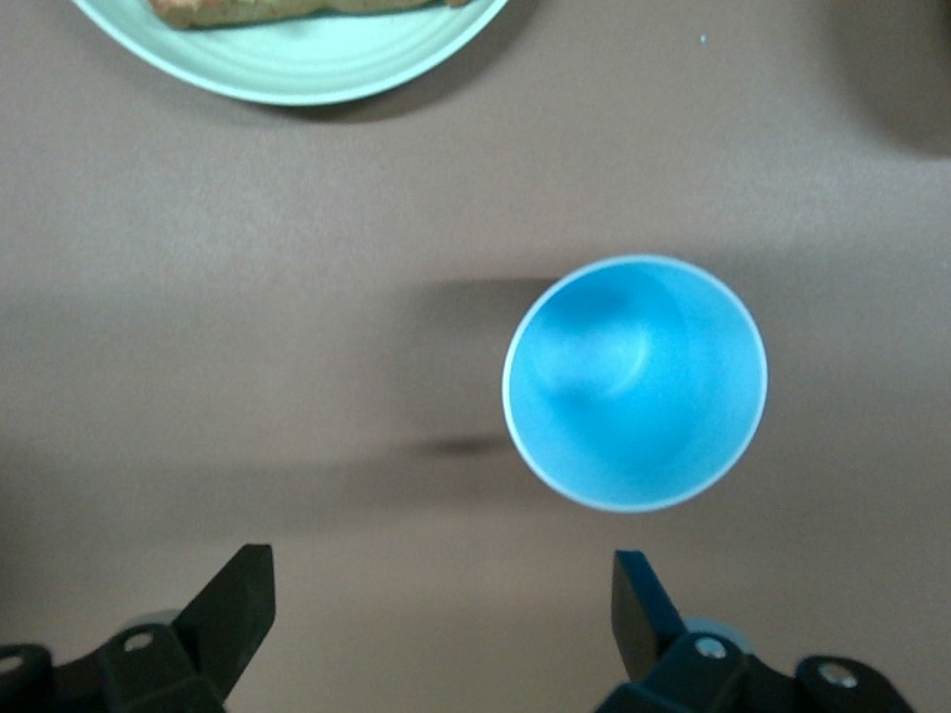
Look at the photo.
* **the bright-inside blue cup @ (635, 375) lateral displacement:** Right by 7.7 centimeters.
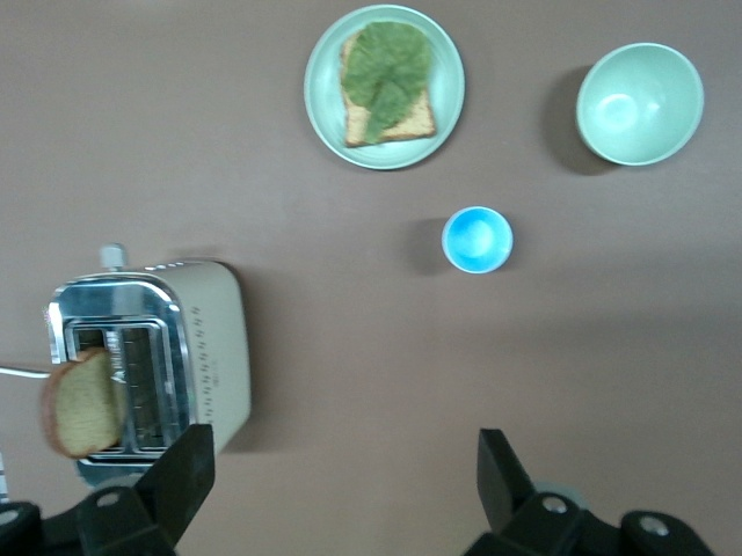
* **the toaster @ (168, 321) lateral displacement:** Left by 20.5 centimeters.
